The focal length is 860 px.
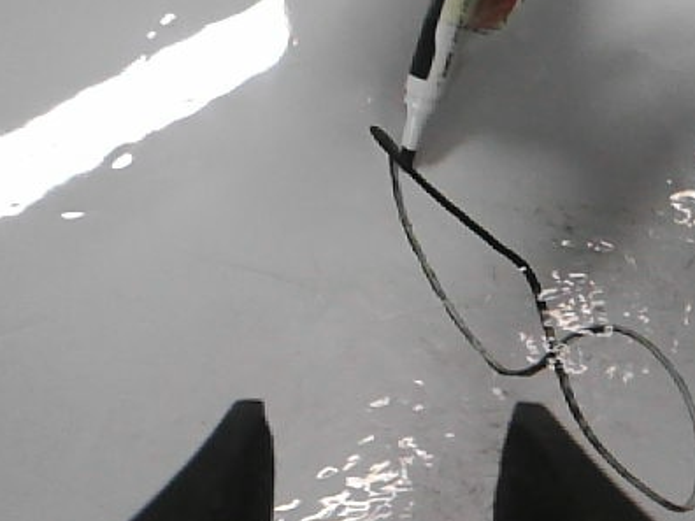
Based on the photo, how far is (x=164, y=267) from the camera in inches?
9.99

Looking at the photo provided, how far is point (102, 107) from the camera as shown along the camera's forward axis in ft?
0.882

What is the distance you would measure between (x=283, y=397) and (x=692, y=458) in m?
0.132

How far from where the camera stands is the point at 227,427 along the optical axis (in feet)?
0.342

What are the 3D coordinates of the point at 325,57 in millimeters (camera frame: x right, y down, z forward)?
(-8, -71, 299)

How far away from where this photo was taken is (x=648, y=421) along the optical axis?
27.5 centimetres

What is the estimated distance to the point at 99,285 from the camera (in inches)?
9.72

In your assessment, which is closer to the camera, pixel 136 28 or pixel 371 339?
pixel 371 339

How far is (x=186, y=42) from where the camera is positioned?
0.286m

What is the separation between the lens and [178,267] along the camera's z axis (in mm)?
255

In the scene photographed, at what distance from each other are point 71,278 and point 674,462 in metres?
0.190

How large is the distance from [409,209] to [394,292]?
0.031 m

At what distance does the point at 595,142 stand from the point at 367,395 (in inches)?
5.30

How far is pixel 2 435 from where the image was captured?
0.740 ft

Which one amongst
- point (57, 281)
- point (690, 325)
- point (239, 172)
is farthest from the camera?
point (690, 325)

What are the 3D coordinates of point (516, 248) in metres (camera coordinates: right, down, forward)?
(0.057, -0.004, 0.289)

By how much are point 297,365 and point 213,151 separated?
0.073 meters

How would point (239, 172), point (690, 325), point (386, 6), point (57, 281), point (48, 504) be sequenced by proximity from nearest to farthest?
point (48, 504)
point (57, 281)
point (239, 172)
point (690, 325)
point (386, 6)

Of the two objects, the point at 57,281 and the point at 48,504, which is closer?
the point at 48,504

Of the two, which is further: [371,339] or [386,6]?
[386,6]

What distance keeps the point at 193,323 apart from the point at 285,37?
10.9cm

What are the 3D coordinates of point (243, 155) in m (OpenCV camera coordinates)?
(-0.033, -0.034, 0.276)

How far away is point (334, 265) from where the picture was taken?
0.269m
